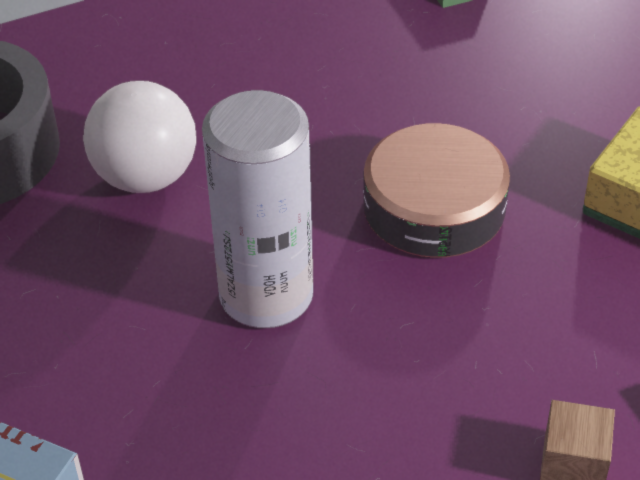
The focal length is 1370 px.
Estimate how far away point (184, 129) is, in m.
0.804
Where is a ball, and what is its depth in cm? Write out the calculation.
Pixel: (139, 136)
Edge pixels: (84, 137), (195, 137)
Size in the image = 195 - 84 = 111 px
Real size ≈ 6.5 cm
Depth = focal length * real size / size in the image = 1370 * 6.5 / 111 = 80.2 cm
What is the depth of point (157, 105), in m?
0.795
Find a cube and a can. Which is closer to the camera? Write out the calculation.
Cube: pixel (577, 442), depth ≈ 66.9 cm
Can: pixel (435, 190), depth ≈ 78.4 cm
Comparison: 66.9 < 78.4
Closer to the camera: cube
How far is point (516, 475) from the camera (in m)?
0.694
